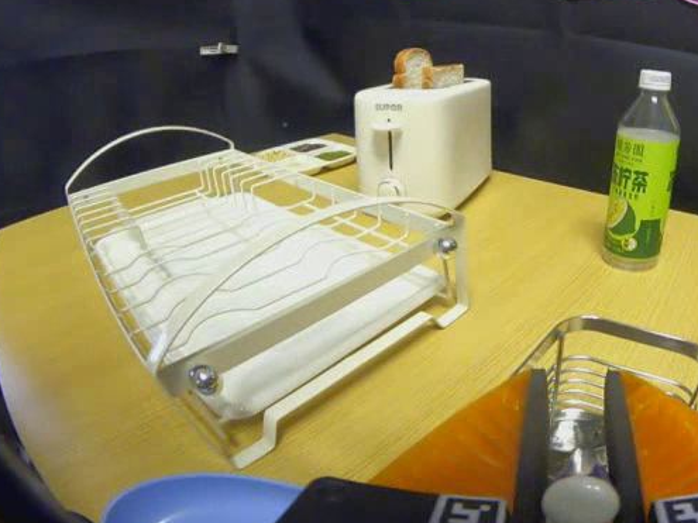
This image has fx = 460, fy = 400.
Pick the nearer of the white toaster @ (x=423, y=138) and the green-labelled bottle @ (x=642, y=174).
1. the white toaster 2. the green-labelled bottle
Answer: 2.
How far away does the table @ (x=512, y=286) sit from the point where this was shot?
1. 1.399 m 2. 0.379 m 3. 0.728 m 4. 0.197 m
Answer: 2.
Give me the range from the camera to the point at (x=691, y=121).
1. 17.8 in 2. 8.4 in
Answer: 1.
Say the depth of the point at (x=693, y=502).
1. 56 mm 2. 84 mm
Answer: 1.
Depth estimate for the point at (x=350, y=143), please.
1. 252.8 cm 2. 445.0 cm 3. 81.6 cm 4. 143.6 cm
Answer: 3.
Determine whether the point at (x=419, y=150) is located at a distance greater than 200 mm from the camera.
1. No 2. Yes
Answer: 2.
